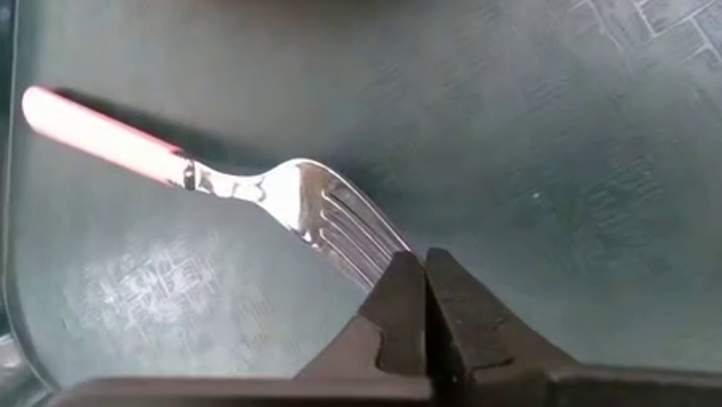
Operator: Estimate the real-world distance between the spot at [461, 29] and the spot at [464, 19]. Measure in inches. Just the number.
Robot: 0.1
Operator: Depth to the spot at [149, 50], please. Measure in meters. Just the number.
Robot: 0.188
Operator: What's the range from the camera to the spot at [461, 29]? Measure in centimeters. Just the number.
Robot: 14.0
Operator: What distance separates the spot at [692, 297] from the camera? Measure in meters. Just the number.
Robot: 0.125
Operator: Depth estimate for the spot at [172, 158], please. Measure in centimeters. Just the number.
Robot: 18.0
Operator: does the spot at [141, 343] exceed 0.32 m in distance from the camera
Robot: No.
